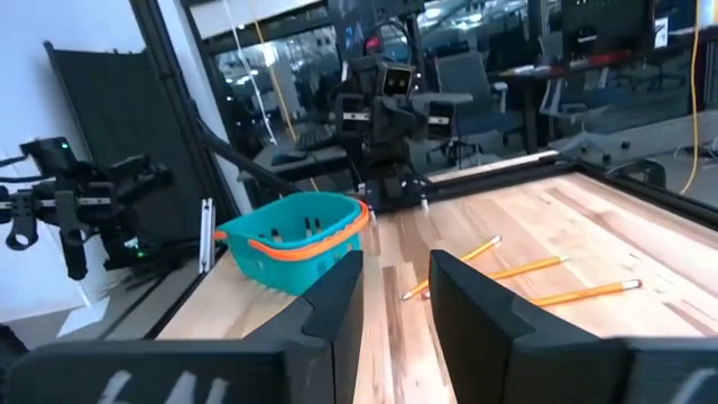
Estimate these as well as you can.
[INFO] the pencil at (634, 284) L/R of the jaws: Right.
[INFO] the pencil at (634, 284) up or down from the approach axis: Down.
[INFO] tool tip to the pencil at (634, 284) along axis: 23 centimeters.
